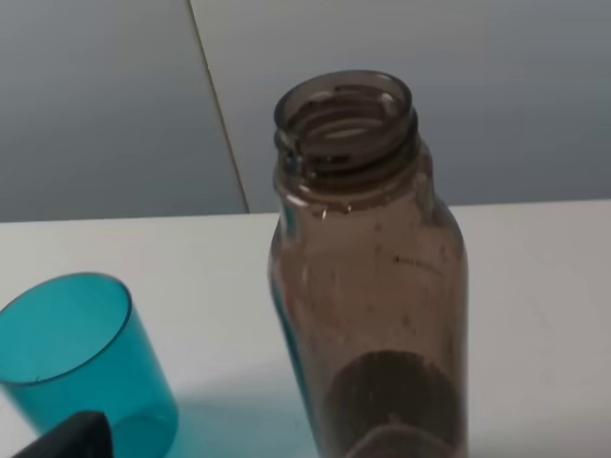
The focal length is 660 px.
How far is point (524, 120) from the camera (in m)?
0.563
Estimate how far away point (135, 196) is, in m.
0.674
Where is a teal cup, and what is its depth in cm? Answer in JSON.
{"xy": [81, 368], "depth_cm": 27.4}
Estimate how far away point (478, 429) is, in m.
0.341
